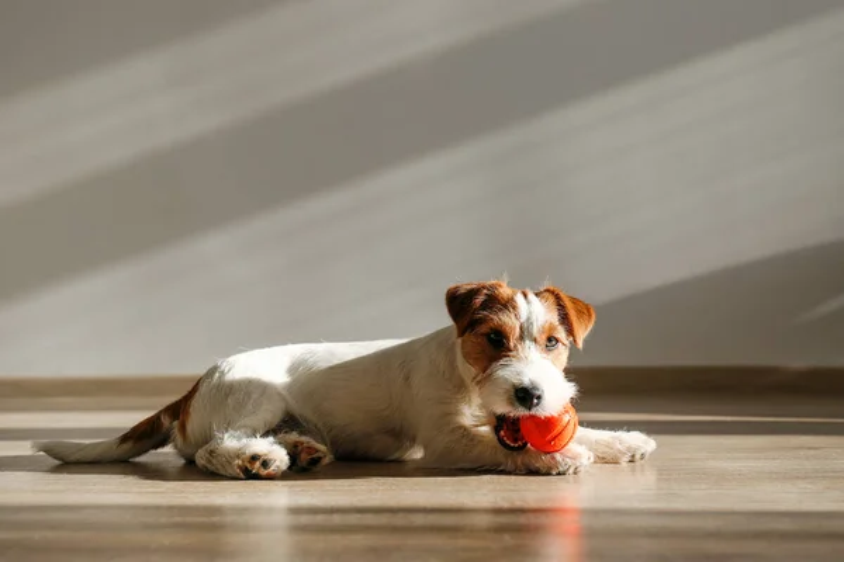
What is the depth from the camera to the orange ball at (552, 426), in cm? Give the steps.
Opposite edges: (521, 435), (578, 419)
Actual span parallel to the image plane ~ 13.2 cm
Span in the image = sqrt((578 - 521)**2 + (435 - 419)**2) = 59 px
Focal length ~ 1160 px
Depth = focal length * actual span / span in the image = 1160 * 13.2 / 59 = 259.5 cm
